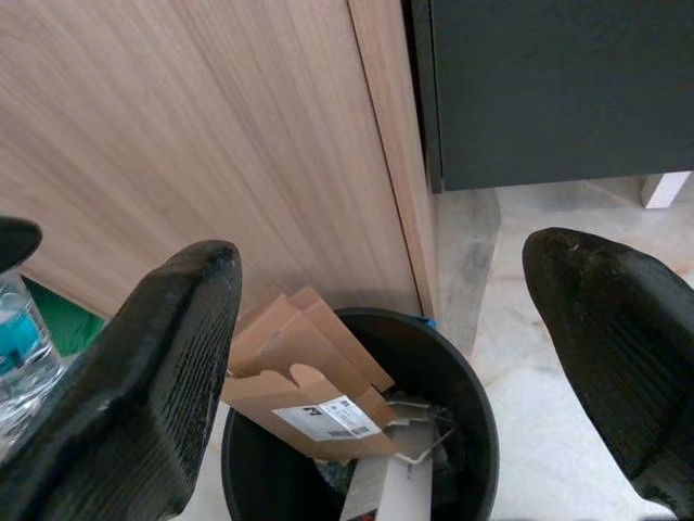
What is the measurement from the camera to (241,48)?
286 mm

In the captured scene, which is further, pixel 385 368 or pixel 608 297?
pixel 385 368

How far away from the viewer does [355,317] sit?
1.685 ft

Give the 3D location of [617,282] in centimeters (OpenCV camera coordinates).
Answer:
(4.2, 0.4, 6.8)

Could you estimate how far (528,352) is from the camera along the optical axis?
2.402 feet

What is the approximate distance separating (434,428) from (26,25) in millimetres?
573

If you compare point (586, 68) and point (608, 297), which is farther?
point (586, 68)

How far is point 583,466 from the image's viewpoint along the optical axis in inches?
24.64

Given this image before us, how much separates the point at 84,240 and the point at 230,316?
1.778ft

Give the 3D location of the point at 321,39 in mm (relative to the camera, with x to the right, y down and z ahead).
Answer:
(-16, -135, 276)

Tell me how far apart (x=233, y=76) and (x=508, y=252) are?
0.651 meters

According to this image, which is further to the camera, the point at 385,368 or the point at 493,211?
the point at 493,211

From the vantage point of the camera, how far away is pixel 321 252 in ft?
1.694

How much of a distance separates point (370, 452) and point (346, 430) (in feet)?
0.226

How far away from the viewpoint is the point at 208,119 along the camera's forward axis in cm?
34.6

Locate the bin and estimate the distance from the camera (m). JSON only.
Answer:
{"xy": [479, 394], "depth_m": 0.459}

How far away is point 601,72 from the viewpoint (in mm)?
460

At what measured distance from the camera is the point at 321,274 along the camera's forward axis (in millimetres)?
566
